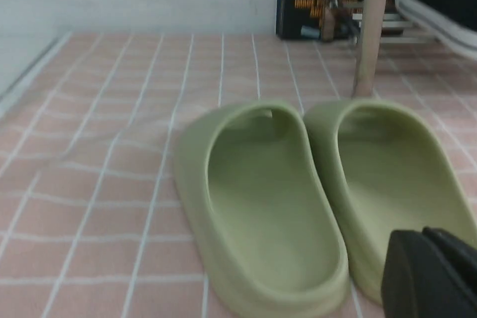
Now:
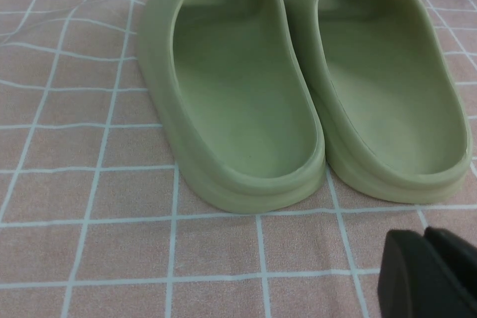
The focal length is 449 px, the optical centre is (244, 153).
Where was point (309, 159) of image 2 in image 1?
[333, 274]
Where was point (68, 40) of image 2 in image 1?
[112, 160]
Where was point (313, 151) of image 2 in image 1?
[337, 266]
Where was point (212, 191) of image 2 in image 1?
[240, 304]
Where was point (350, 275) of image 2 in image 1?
out of view
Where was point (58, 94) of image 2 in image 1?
[100, 209]
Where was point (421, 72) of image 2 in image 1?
[436, 190]
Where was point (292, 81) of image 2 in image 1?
[314, 198]
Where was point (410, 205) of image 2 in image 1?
out of view
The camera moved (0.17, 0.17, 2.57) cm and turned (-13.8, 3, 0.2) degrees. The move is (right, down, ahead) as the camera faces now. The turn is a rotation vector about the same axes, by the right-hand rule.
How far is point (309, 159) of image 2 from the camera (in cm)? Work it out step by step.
Match in image 1: (333, 274)
Lens distortion: small
With the camera's turn undone = (333, 274) rotated by (13.8, -3, -0.2) degrees = (306, 162)
Disparity in x = 306 - 309 = -3 px, too small to triangulate
Depth by eye ≈ 26.1 cm
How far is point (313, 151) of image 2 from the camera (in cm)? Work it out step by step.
Match in image 1: (337, 266)
Lens distortion: small
With the camera's turn undone = (337, 266) rotated by (13.8, -3, -0.2) degrees = (310, 155)
Disparity in y = 155 - 151 = 4 px, too small to triangulate
Depth by eye ≈ 26.4 cm
